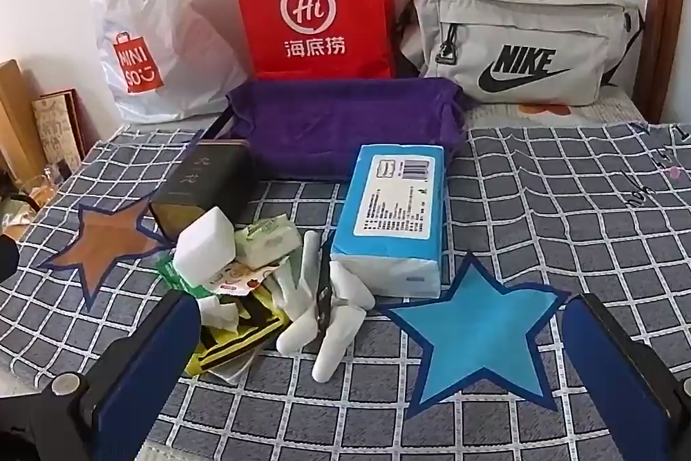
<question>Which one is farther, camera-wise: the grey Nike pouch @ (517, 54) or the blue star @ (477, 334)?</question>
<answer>the grey Nike pouch</answer>
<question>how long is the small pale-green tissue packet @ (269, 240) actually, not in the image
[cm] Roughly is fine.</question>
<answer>around 6 cm</answer>
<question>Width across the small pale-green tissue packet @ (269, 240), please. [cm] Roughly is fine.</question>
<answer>around 4 cm</answer>
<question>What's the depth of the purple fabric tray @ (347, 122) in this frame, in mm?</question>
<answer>around 613 mm</answer>
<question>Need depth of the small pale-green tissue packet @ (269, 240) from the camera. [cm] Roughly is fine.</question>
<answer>around 36 cm</answer>
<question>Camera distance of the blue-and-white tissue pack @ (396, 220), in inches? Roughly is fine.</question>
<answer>around 14 in</answer>
